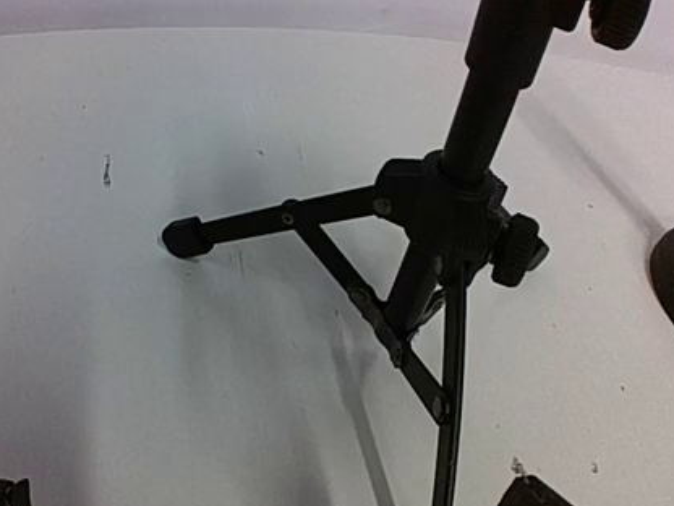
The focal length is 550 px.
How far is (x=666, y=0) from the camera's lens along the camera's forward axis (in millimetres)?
509

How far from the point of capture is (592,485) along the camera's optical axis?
0.619 feet

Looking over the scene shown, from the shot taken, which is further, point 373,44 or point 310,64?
point 373,44

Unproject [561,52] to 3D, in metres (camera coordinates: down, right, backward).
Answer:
(-0.206, 0.241, -0.526)

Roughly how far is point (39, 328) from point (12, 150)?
0.426 ft

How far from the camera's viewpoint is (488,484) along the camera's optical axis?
18.5 cm

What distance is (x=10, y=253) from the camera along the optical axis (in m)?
0.22

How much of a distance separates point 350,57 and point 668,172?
263mm

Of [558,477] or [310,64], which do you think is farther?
[310,64]

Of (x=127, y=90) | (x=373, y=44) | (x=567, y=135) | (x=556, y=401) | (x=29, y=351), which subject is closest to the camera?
(x=29, y=351)

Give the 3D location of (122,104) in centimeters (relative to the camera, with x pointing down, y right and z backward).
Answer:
(-9.1, -13.0, -31.0)

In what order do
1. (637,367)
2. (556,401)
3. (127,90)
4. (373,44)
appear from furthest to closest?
(373,44), (127,90), (637,367), (556,401)

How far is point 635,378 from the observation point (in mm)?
230

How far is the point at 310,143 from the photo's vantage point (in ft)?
1.02

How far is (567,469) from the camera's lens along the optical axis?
193mm

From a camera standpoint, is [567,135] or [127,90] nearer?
[127,90]

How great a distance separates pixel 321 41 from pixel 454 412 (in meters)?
0.34

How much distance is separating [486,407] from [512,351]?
3.3cm

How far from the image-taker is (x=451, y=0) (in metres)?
0.47

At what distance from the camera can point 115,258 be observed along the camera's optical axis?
22.7cm

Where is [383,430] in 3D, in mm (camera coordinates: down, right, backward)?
(64, 18, -194)

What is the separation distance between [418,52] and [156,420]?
0.36m
